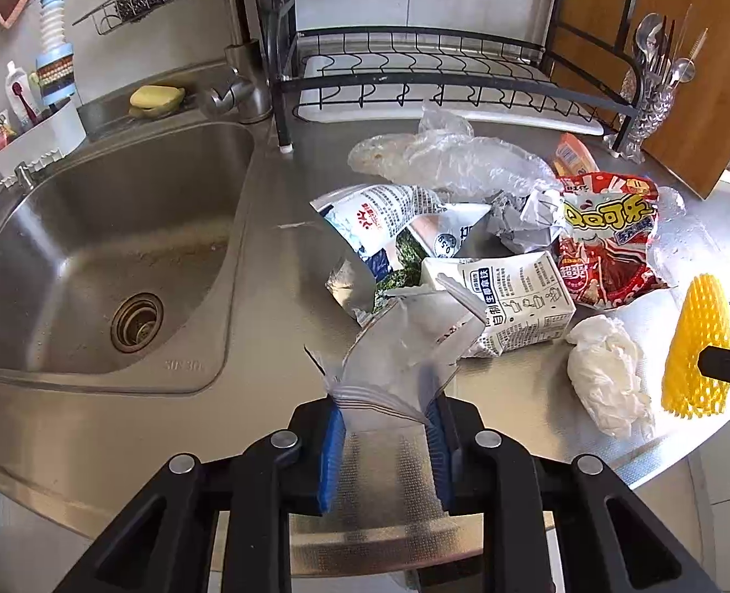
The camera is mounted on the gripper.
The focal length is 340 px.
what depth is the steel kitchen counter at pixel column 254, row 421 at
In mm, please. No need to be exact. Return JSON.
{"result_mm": 162}
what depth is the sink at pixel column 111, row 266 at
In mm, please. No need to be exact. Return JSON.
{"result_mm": 518}
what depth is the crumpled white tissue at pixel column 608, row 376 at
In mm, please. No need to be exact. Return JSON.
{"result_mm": 140}
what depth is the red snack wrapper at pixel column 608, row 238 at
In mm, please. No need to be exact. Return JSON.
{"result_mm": 198}
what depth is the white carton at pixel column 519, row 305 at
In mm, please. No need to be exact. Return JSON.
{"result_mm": 176}
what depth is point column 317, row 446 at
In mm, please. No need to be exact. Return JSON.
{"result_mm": 75}
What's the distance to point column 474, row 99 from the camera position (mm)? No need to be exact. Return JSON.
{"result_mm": 297}
